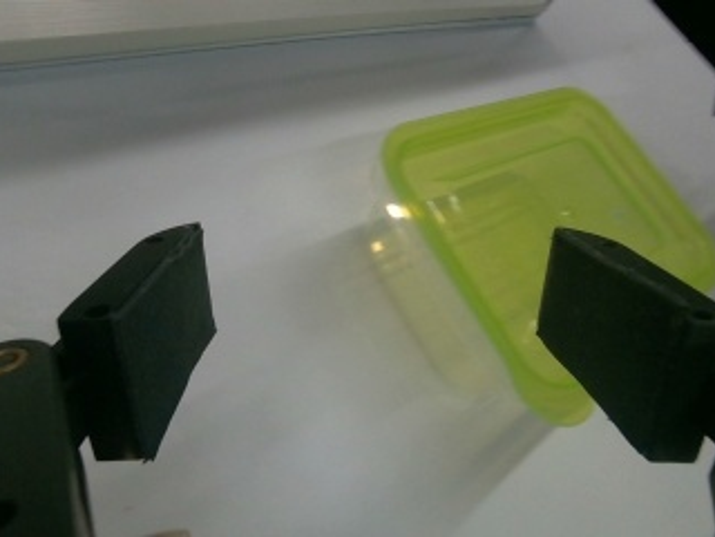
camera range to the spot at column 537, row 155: 21.4 cm
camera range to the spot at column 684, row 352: 7.6 cm
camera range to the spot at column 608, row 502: 19.8 cm
